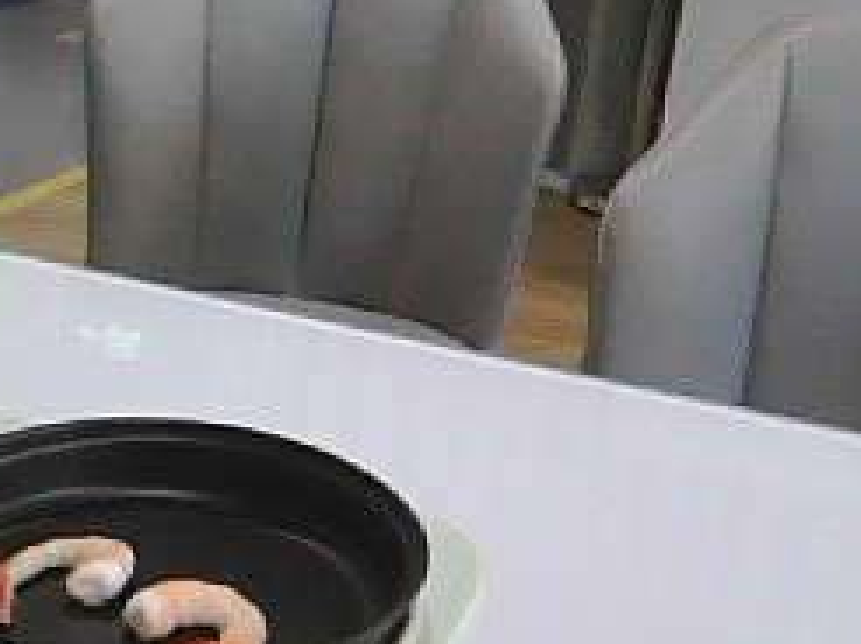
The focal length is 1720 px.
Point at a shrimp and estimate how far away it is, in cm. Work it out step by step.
Position in the image: (180, 603)
Edge pixels: (127, 621), (264, 621)
Apparent size = 264 − 127 = 137 px
Real size ≈ 4.0 cm
Depth = focal length × real size / apparent size = 1720 × 4.0 / 137 = 50.2 cm
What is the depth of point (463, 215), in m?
1.778
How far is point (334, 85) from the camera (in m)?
1.836
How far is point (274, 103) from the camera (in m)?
1.830
